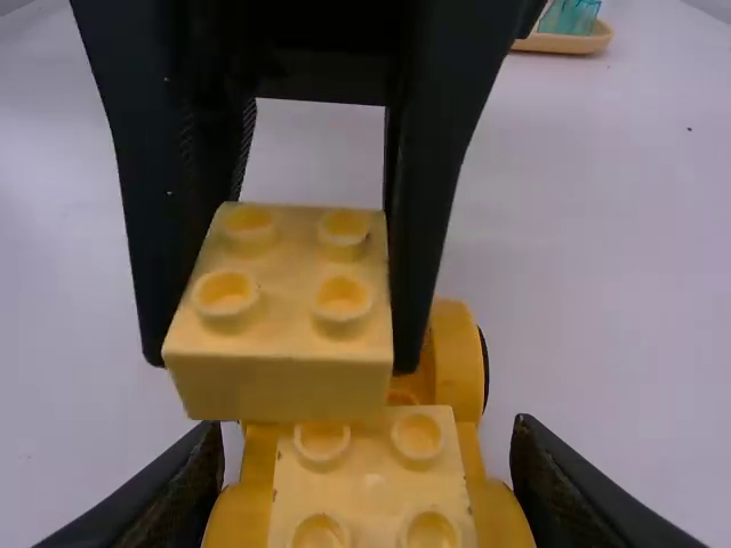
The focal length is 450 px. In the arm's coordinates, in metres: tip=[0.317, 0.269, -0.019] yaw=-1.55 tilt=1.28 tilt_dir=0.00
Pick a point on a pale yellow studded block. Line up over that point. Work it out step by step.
Pale yellow studded block: at (280, 331)
Where the gripper would land: (370, 443)
Gap right in the picture: about -0.016 m
Gap up in the picture: about -0.004 m
Picture right, in the arm's axes = (cos(yaw), sin(yaw)) = (cos(-1.55), sin(-1.55)) = (0.021, -1.000)
Picture up, in the arm's axes = (-sin(yaw), cos(yaw)) = (1.000, 0.021)
Move = gap right * picture right + gap up * picture up = -0.016 * (0.021, -1.000) + (-0.004) * (1.000, 0.021) = (-0.004, 0.016) m
Target = tip + move = (0.317, 0.269) + (-0.004, 0.016) = (0.313, 0.285) m
Distance to move = sqrt((-0.004)^2 + 0.016^2) = 0.016 m
Lined up to begin with (within 0.02 m)? 0.016 < 0.02, so yes
